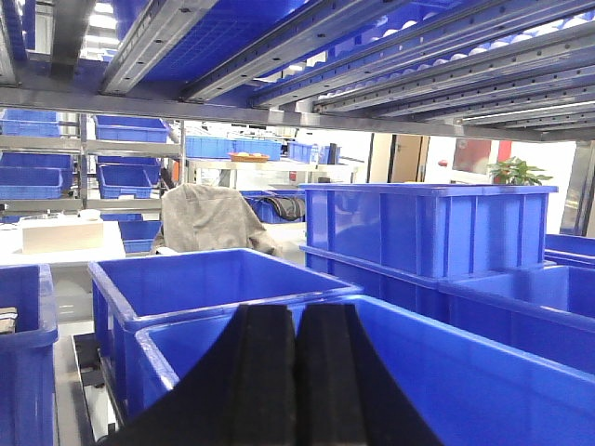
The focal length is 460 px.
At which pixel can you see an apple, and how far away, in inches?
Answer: no apple visible
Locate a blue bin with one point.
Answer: (521, 372)
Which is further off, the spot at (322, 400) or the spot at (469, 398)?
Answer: the spot at (469, 398)
